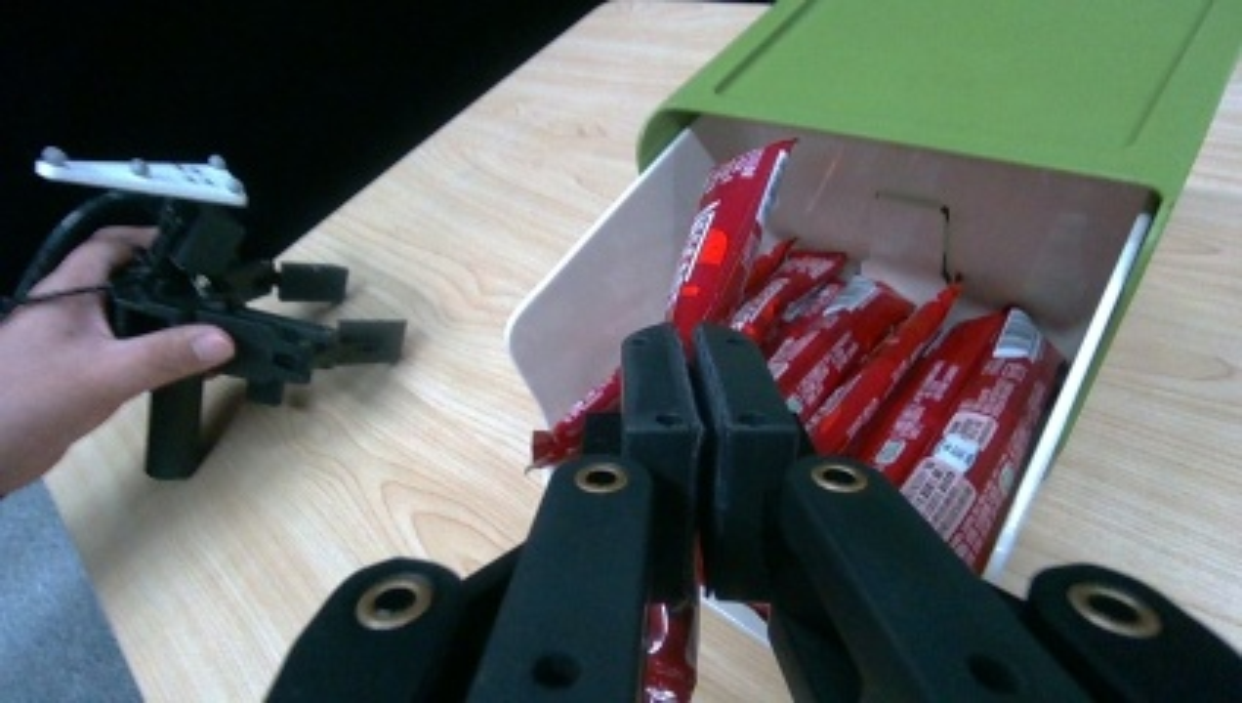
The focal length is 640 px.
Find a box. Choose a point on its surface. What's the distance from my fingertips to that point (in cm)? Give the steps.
Where the fingertips would meet: pixel (670, 388), depth ≈ 11.2 cm
Box: pixel (997, 124), depth ≈ 16.7 cm
Forward = object depth − fingertip depth = 16.7 − 11.2 = 5.5 cm
Right of the fingertips ≈ 9.1 cm
Down from the fingertips ≈ -6.6 cm
Straight-line distance = √(forward² + right² + down²) = √(5.5² + 9.1² + (-6.6)²) = 12.5 cm
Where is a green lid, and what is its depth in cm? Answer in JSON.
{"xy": [1053, 83], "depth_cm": 17.1}
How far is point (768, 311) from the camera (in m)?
0.228
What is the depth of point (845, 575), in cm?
5.8
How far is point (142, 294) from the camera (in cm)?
28.5
